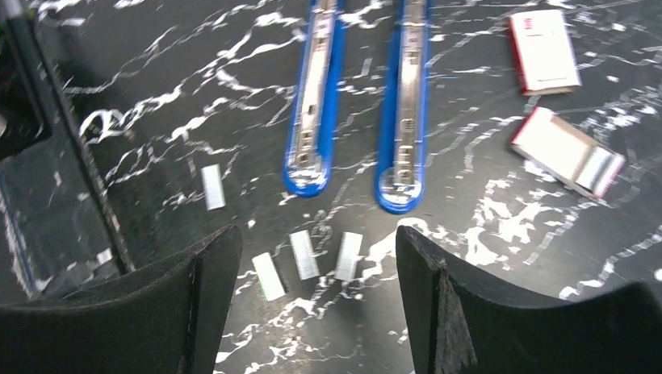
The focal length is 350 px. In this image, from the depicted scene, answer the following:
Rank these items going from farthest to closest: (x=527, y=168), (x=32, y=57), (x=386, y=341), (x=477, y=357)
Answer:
1. (x=32, y=57)
2. (x=527, y=168)
3. (x=386, y=341)
4. (x=477, y=357)

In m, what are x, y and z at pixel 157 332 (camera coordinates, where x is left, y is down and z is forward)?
(0.039, 0.033, 0.079)

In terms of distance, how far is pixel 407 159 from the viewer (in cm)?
24.6

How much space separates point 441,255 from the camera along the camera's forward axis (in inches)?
4.16

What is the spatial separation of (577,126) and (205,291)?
30.2 cm

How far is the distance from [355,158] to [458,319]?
0.687 feet

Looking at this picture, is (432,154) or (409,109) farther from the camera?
(432,154)

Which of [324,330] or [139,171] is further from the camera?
[139,171]

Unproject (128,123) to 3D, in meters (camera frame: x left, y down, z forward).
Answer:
(0.169, -0.053, 0.293)

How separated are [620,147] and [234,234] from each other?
0.991 feet

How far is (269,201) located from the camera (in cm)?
27.4

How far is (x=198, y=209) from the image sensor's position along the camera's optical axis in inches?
10.84

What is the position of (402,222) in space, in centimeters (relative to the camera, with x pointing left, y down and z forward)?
(-5.5, 2.7, 26.7)

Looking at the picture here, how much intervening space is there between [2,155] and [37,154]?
27mm

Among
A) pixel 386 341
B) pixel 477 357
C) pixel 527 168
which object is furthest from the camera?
pixel 527 168

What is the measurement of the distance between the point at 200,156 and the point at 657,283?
359 mm

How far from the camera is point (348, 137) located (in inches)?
11.12

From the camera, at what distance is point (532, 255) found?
0.845 ft

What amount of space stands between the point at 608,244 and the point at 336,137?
22.2 centimetres

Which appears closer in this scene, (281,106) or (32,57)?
(281,106)

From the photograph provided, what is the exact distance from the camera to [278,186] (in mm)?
276

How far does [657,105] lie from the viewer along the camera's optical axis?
0.910ft

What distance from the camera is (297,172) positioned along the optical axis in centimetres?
27.0
